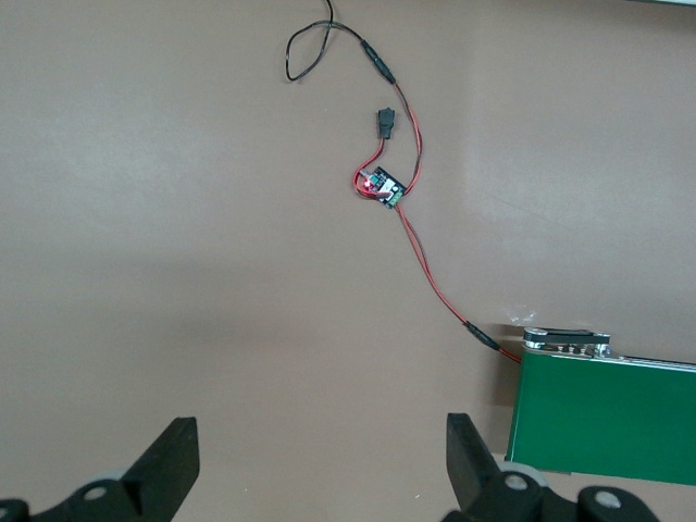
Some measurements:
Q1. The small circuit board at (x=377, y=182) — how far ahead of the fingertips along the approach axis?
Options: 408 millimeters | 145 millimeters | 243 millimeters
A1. 408 millimeters

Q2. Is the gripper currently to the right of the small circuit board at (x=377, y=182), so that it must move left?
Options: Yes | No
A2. No

